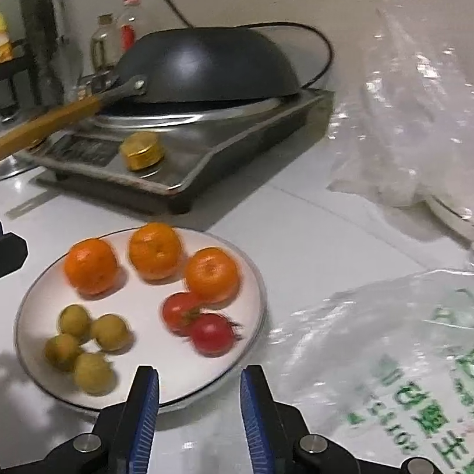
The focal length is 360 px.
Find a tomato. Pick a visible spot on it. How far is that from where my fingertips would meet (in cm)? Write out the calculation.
Where the fingertips would meet: pixel (202, 378), depth ~ 12.9 cm
Tomato: pixel (182, 306), depth ~ 23.6 cm
Forward = object depth - fingertip depth = 23.6 - 12.9 = 10.7 cm
Right of the fingertips ~ -1.2 cm
Down from the fingertips ~ -1.9 cm
Total distance = sqrt(forward**2 + right**2 + down**2) = sqrt(10.7**2 + (-1.2)**2 + (-1.9)**2) = 10.9 cm
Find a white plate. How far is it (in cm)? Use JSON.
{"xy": [189, 374], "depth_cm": 22.1}
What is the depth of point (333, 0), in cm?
43.8
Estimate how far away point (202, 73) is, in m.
0.404
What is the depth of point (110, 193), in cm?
41.6
